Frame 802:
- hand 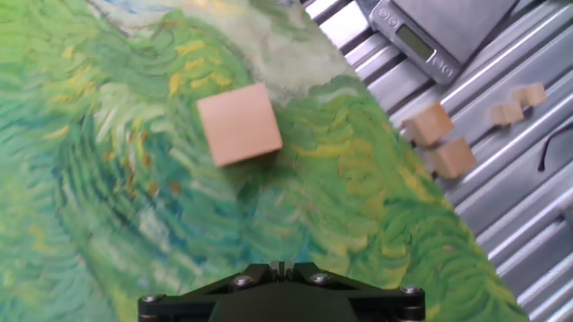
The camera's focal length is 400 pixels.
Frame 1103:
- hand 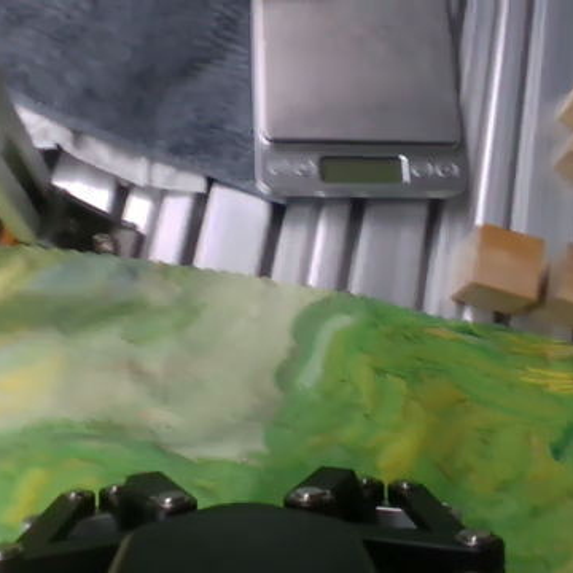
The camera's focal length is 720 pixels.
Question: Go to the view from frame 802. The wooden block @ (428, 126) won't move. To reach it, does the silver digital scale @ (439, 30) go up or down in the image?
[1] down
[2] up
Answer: 1

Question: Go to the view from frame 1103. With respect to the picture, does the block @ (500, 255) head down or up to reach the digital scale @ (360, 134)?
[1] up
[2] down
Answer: 1

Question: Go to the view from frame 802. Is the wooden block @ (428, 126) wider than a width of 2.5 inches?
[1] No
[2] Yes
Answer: 1

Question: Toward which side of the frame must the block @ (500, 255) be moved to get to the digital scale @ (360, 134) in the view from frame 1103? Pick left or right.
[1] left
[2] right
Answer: 1

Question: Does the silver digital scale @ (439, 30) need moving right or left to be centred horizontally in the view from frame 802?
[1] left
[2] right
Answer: 1

